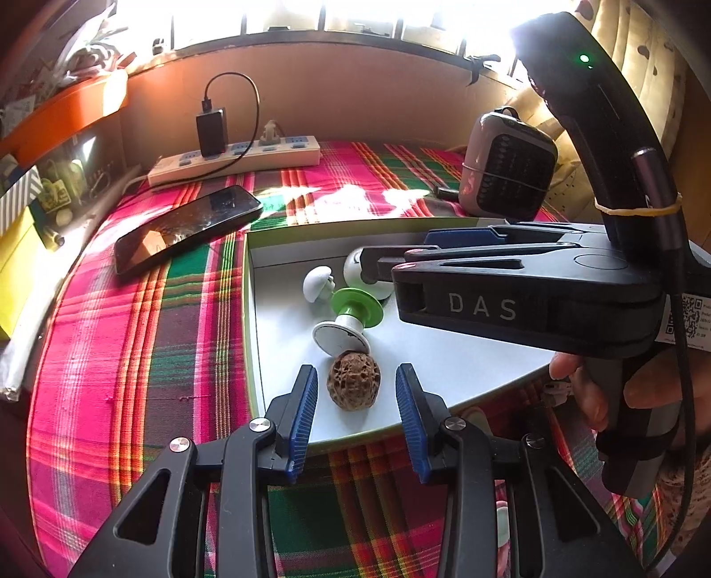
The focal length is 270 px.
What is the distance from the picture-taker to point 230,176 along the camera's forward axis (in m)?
0.313

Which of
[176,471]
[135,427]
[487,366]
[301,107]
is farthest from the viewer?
[301,107]

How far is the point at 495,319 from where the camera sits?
6.5 centimetres

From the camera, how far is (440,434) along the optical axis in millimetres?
74

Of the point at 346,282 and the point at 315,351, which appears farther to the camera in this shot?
the point at 346,282

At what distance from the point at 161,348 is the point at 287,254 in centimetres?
11.7

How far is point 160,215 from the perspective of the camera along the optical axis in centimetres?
22.8

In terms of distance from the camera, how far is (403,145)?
46.6cm

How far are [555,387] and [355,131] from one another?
50.9 cm

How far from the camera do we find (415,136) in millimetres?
473

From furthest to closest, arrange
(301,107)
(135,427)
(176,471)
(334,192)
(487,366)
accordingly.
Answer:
(301,107), (334,192), (487,366), (135,427), (176,471)

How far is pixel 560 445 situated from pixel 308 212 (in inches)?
11.71

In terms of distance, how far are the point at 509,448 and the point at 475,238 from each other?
12.3 centimetres

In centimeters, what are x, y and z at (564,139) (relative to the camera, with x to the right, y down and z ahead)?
(51.6, -40.3, 43.8)

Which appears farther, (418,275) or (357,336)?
(357,336)

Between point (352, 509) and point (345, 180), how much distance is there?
32.8 centimetres

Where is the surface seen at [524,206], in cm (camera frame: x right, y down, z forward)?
(20.4, -11.6, 27.1)

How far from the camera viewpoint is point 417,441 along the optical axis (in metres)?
0.076

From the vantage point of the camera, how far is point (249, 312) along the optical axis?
6.05 inches

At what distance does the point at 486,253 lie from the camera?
0.287 feet

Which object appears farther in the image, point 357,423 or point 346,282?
point 346,282

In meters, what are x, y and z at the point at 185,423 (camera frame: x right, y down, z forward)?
(-0.098, 0.069, 0.124)

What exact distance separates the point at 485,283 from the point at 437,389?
4.27 inches
